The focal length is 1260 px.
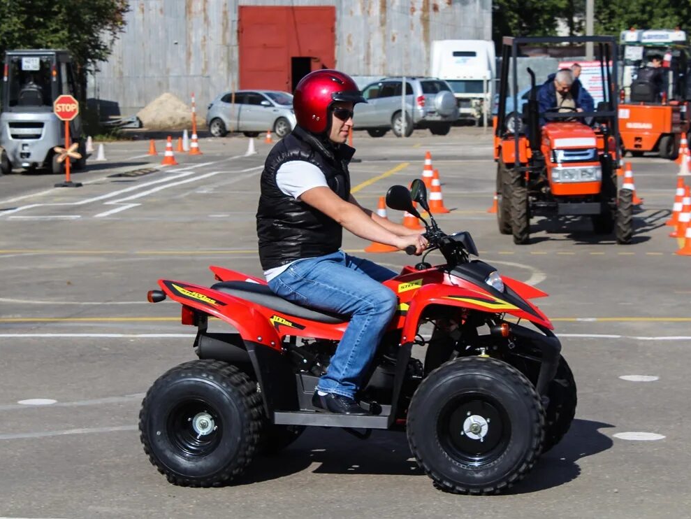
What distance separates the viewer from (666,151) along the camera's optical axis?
29.2 metres

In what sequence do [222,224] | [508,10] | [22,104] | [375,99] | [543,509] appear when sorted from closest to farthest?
[543,509] < [222,224] < [22,104] < [375,99] < [508,10]

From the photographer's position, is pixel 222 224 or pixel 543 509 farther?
pixel 222 224

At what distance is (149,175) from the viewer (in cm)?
2701

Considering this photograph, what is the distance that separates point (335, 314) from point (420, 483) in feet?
3.02

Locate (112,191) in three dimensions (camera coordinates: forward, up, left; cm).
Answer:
(2347, 127, 436)

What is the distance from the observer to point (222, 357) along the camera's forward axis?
6.11 metres

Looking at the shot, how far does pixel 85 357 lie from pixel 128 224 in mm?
9318

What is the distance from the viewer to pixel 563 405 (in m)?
6.28

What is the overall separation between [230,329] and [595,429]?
4.13 m

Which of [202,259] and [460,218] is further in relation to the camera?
[460,218]

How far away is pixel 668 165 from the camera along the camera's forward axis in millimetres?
27986

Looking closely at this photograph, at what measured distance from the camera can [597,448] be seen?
6.65 meters

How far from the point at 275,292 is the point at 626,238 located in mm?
9998

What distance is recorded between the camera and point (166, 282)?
6.09 meters

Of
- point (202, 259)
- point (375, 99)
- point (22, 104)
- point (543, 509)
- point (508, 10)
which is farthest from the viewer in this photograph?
point (508, 10)

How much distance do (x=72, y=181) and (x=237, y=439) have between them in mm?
19788

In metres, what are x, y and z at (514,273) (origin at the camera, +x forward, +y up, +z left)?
(13.24, -0.14, -1.78)

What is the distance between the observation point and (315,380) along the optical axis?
6055mm

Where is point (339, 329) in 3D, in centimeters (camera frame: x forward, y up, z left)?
(594, -33, 3)

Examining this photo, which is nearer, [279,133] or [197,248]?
[197,248]

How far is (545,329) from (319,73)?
65.0 inches

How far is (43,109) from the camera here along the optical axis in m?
26.7
